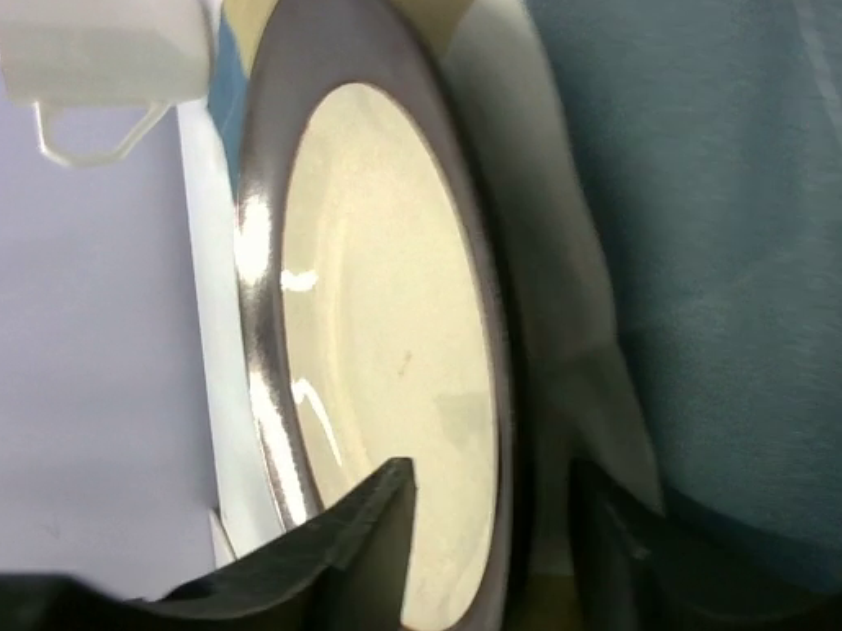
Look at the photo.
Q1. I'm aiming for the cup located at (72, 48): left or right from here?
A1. left

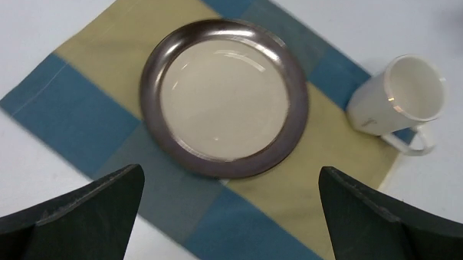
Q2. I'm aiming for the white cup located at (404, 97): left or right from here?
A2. right

